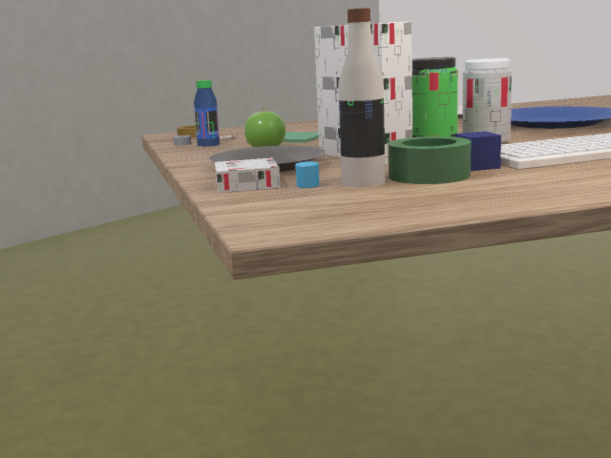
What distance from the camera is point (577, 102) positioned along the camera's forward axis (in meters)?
1.893

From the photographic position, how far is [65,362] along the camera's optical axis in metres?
2.800

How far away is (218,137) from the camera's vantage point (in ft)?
4.858

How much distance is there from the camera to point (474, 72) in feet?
4.226

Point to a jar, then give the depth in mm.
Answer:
(487,96), 1287 mm

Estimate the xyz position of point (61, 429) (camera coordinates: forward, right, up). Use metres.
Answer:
(2.310, -0.746, -0.615)

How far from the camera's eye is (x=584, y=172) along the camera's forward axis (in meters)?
1.055

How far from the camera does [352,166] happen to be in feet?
3.362

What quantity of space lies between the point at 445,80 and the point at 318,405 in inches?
57.06

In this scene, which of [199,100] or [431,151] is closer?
[431,151]

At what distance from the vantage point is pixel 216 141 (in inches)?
58.13

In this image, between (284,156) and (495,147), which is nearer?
(495,147)

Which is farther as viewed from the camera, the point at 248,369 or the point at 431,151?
the point at 248,369

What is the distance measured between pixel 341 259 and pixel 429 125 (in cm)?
48.9

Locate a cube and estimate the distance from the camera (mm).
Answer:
(484,150), 1096 mm

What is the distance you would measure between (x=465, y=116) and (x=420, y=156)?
34.1 cm

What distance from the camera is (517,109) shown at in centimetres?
165.8

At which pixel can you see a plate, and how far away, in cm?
(561, 115), 161.5 cm

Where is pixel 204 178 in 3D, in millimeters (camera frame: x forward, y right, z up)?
(1142, -151, 75)

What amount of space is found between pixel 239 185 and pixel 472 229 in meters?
0.346

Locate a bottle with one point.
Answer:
(206, 114)
